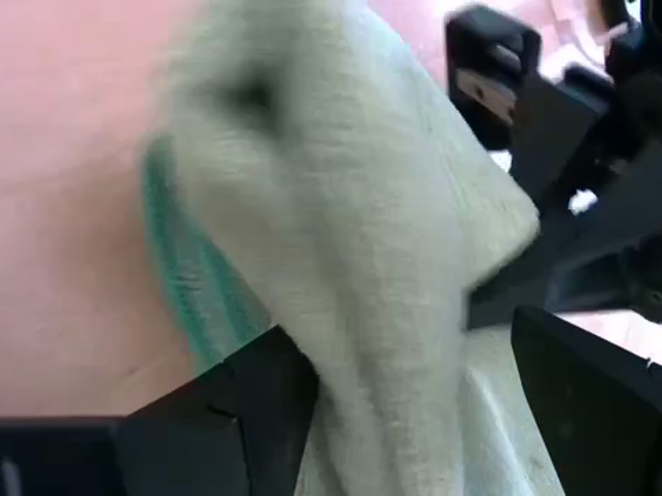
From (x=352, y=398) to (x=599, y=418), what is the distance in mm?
49

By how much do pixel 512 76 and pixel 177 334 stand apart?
5.71 inches

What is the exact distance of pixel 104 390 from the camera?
10.1 cm

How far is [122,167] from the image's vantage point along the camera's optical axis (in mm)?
112

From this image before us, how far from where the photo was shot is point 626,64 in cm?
13.2

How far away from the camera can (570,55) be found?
369mm

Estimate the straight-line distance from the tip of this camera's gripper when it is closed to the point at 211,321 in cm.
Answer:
5.0

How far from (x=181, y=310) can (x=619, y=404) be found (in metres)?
0.096

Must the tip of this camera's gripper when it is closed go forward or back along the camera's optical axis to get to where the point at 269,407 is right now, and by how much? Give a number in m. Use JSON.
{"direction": "back", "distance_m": 0.041}

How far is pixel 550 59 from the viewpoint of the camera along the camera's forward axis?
33.6 cm

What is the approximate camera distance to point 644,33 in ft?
0.407

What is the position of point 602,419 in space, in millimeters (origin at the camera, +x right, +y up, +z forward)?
(42, -26, 64)

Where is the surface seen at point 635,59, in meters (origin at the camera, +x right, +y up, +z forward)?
(0.094, 0.058, 0.129)

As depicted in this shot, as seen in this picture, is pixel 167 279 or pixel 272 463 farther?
pixel 167 279

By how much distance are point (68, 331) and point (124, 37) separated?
0.243 ft

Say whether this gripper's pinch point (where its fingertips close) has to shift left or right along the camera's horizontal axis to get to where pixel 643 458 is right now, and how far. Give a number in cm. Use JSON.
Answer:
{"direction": "right", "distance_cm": 2.2}

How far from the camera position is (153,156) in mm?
118

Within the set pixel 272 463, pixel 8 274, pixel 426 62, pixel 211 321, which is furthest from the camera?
pixel 426 62

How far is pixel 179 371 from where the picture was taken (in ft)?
0.367

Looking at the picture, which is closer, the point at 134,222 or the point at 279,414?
the point at 279,414

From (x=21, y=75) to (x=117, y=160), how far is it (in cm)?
2.5

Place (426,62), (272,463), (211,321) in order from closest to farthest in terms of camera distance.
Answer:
(272,463) → (211,321) → (426,62)

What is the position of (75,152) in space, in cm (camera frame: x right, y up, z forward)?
(-5.7, 2.2, 10.6)

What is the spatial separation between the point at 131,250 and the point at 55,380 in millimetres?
32

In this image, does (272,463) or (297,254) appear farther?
(297,254)

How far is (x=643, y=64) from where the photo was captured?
0.127 meters

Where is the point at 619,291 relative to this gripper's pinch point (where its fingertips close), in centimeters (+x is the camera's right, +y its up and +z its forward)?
(6.8, 0.7, 1.9)
